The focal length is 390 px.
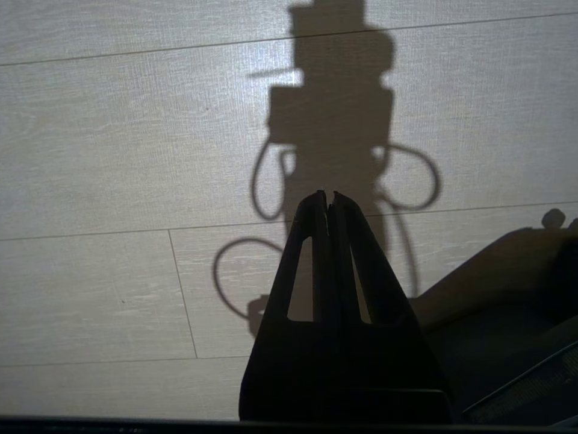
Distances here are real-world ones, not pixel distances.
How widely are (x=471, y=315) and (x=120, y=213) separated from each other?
448 millimetres

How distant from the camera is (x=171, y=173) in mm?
442

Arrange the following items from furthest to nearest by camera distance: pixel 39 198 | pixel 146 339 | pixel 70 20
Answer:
pixel 146 339, pixel 39 198, pixel 70 20

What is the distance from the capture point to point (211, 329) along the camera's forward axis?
0.517 m

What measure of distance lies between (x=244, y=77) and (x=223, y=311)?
0.287 meters

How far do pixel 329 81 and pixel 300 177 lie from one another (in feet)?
0.345

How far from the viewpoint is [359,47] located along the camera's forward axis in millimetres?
390

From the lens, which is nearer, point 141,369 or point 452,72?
point 452,72

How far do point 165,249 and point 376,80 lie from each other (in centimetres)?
30.8

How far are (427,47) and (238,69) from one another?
0.622ft

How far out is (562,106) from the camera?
0.402 metres

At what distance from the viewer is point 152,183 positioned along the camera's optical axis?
44.7cm

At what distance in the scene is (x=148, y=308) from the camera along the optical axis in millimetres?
510

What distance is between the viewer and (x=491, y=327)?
0.447 m

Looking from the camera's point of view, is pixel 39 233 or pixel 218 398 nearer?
pixel 39 233

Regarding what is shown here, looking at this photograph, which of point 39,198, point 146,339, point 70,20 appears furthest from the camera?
point 146,339

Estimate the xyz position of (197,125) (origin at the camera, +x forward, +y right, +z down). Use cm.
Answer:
(42.2, -9.8, -9.8)

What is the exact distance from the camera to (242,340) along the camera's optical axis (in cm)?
52.1

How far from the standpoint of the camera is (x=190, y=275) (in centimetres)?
48.8

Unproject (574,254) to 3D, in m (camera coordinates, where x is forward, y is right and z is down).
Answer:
(0.433, 0.320, 0.042)

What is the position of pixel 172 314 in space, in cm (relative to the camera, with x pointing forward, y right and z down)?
(51.1, -15.2, 12.8)

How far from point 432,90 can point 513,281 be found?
0.256 meters
